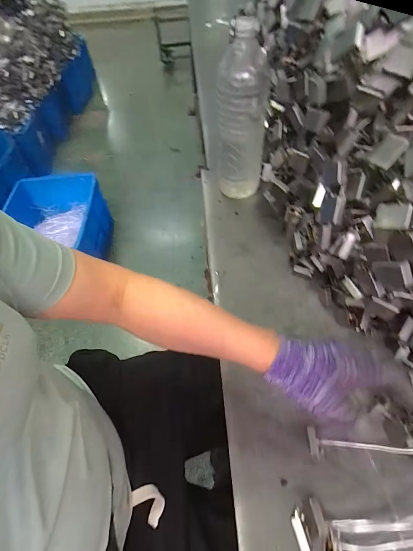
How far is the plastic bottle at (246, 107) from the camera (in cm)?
57.8
